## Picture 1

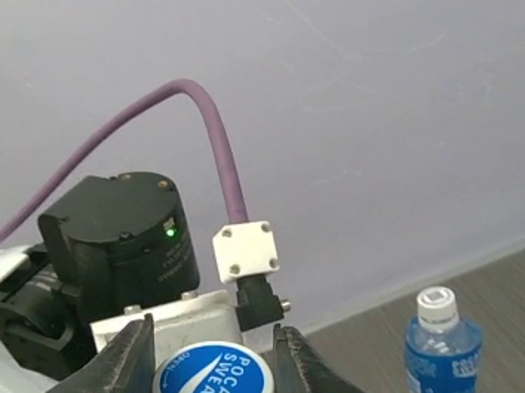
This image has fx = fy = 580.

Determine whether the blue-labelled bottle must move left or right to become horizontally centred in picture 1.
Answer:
left
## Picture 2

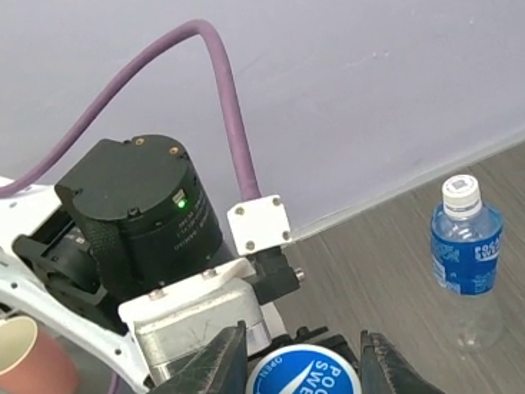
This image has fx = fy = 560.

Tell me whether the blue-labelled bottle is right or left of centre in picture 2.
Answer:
right
